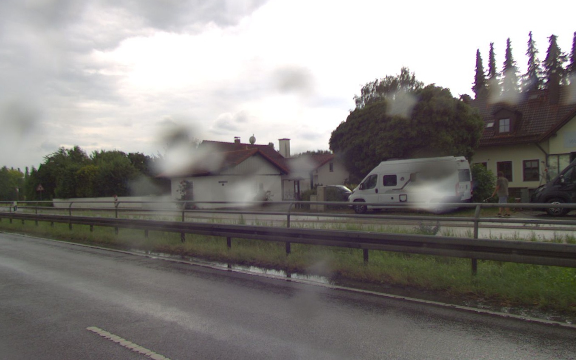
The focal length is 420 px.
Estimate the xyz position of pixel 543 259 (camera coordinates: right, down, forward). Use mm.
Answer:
(3481, 1052, 5824)

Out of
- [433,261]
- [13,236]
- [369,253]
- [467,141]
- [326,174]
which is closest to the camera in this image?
[433,261]

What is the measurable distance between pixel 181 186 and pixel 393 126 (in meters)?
19.7

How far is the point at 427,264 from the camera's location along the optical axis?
7598 mm

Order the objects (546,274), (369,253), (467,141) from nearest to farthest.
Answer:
(546,274) → (369,253) → (467,141)

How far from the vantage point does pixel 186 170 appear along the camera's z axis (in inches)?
1442

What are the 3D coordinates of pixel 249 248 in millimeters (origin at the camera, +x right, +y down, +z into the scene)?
(-1012, 1747, 11060)

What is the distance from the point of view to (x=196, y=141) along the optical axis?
4329 cm

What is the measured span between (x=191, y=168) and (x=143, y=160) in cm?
3344

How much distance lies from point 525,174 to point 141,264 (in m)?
26.7

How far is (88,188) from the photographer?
4067 centimetres

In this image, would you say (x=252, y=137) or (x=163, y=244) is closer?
(x=163, y=244)

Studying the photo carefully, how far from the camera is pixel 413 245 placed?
7.06 metres

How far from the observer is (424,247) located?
696cm

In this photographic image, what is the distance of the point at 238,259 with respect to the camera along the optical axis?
927cm

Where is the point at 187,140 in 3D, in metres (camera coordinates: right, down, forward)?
(-10.29, -4.00, 43.50)

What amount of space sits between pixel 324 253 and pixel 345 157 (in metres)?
17.5

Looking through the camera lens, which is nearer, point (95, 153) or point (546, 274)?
point (546, 274)

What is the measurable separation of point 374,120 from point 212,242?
1581 cm

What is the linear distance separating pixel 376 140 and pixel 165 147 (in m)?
26.1

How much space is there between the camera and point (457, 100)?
79.1 ft

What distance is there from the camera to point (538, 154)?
28697mm

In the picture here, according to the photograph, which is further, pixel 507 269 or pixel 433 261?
pixel 433 261
